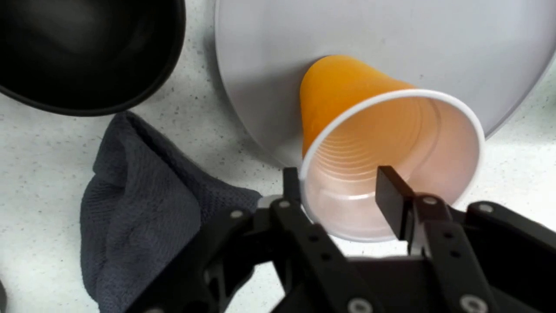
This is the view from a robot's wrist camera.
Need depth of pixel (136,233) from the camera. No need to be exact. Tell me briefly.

The depth at pixel (136,233) is 24 cm.

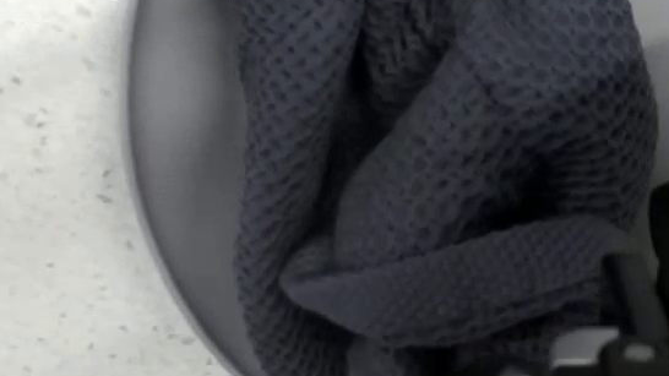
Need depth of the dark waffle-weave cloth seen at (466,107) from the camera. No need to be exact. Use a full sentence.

The depth at the dark waffle-weave cloth seen at (466,107) is 21 cm.

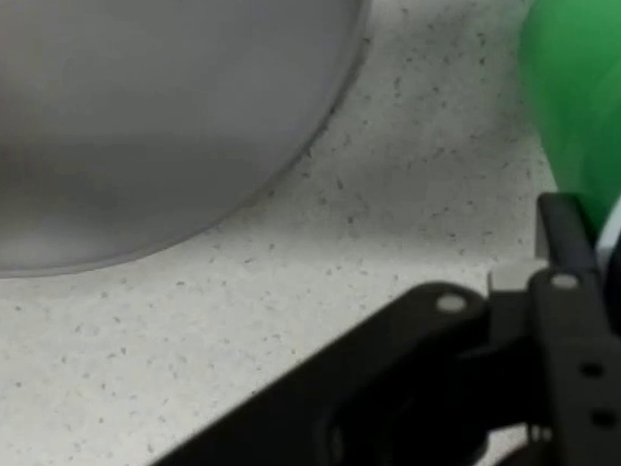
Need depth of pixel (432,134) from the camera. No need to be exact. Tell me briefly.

The depth at pixel (432,134) is 28 cm.

